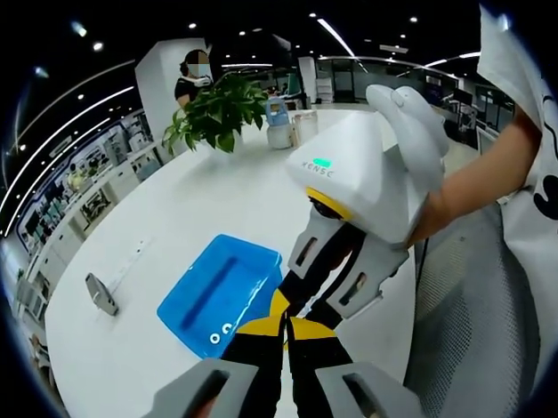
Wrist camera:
I want to know how far pixel (389,297) is from the camera. [m] -> 0.208
With pixel (175,317) as zero, what's the depth of pixel (149,250)? [m] -> 0.166
What's farther from the viewpoint: pixel (279,154) or the potted plant at (216,111)? -> pixel (279,154)
Which is closer to the camera if you compare pixel (130,218) and pixel (181,311)? -> pixel (181,311)
